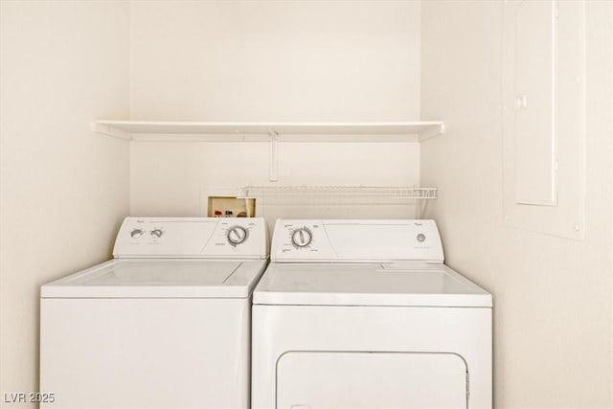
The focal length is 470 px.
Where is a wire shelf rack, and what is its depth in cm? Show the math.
Pixel: (338, 193)
Opposite edges: (244, 193), (436, 195)
Span in pixels = sqrt((436 - 244)**2 + (195 - 193)**2) = 192 px
True span ~ 86.9 cm
Distance = focal length * true span / span in pixels = 470 * 86.9 / 192 = 212.7 cm
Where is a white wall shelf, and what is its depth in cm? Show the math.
Pixel: (267, 131)
Opposite edges: (95, 128), (442, 131)
Span in pixels = sqrt((442 - 95)**2 + (131 - 128)**2) = 347 px
True span ~ 149.5 cm
Distance = focal length * true span / span in pixels = 470 * 149.5 / 347 = 202.5 cm
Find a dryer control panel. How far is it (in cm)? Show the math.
Pixel: (354, 240)
Opposite edges: (272, 240), (441, 242)
Span in pixels = sqrt((441 - 272)**2 + (242 - 240)**2) = 169 px
True span ~ 66.6 cm
Distance = focal length * true span / span in pixels = 470 * 66.6 / 169 = 185.2 cm
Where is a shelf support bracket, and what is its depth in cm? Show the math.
Pixel: (274, 156)
Opposite edges: (273, 181), (274, 130)
Span in pixels = sqrt((274 - 273)**2 + (181 - 130)**2) = 51 px
True span ~ 22.9 cm
Distance = focal length * true span / span in pixels = 470 * 22.9 / 51 = 211.0 cm
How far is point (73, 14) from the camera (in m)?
1.63
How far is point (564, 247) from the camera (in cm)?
110.3
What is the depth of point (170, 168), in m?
2.12
